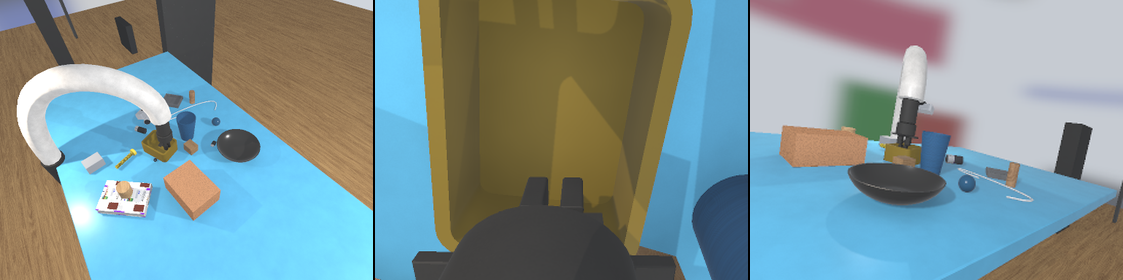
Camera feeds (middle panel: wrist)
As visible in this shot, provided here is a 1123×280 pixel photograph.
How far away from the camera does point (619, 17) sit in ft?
0.507

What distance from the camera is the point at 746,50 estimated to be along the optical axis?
16.0 cm

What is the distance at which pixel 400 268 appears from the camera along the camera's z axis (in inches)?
8.68

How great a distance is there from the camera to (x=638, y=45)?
0.158 m

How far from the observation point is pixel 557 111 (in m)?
0.172

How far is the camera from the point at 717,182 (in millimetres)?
186

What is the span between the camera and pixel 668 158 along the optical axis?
182mm

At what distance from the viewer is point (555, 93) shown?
6.65 inches

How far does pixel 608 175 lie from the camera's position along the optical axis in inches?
7.26
